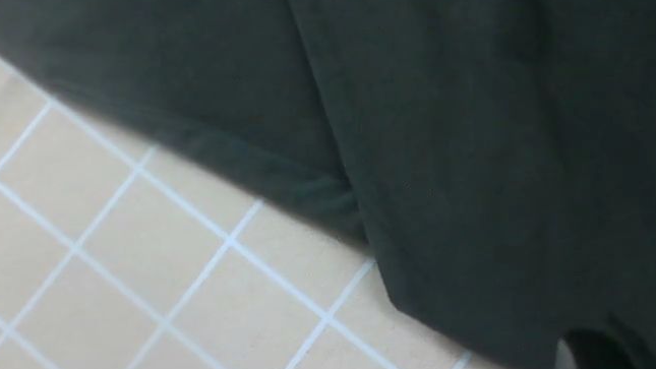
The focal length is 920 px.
is pixel (111, 14) further away than 83 cm from cam
A. Yes
B. No
B.
How far into the scene is pixel (517, 150), counting from the camera?
A. 24 cm
B. 12 cm
C. 17 cm
D. 34 cm
D.
distance camera pixel (260, 81)
A. 57 cm
B. 37 cm
B.
In the actual world, pixel (164, 226) is how far from pixel (260, 81)?
A. 12 cm
B. 7 cm
B.
Quick sanity check: pixel (383, 54) more than 80 cm out from the camera?
A. No
B. Yes
A.
distance from camera to pixel (164, 226)?
A. 171 cm
B. 102 cm
C. 61 cm
D. 36 cm
D.
Give the depth of pixel (518, 192) relative to the camera.
A. 34 cm
B. 15 cm
A.
